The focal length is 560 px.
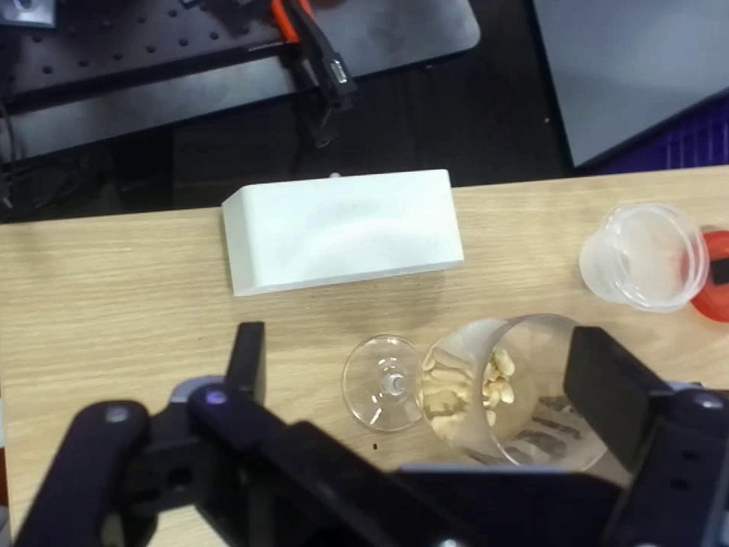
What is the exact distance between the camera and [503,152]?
1.473 m

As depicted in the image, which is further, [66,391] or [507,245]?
[507,245]

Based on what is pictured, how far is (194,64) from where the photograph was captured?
1.423ft

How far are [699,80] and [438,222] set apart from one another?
3.231 ft

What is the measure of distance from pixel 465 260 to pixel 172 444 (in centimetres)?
43.1

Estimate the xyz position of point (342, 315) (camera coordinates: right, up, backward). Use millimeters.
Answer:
(-19, -36, -469)

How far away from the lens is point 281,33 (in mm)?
454

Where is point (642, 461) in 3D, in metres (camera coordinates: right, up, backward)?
(0.044, -0.030, -0.093)

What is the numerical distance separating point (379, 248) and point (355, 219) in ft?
0.092

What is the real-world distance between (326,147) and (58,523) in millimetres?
482

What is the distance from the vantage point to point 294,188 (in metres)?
0.409

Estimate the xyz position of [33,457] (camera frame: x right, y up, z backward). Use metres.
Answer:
(-0.233, -0.129, -0.373)

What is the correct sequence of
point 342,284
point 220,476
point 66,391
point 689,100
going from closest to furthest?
1. point 220,476
2. point 66,391
3. point 342,284
4. point 689,100

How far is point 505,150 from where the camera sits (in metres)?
1.478

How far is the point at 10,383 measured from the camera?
1.238 feet

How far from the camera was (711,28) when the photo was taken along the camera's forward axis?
3.668ft

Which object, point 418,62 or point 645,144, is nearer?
point 418,62

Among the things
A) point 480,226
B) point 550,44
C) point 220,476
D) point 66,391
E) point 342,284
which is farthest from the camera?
point 550,44

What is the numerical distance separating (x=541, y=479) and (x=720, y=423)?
42 mm

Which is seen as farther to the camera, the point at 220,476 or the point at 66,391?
the point at 66,391

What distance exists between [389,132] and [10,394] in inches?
44.93

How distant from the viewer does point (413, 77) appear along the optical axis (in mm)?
1433

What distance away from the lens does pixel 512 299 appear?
533 millimetres
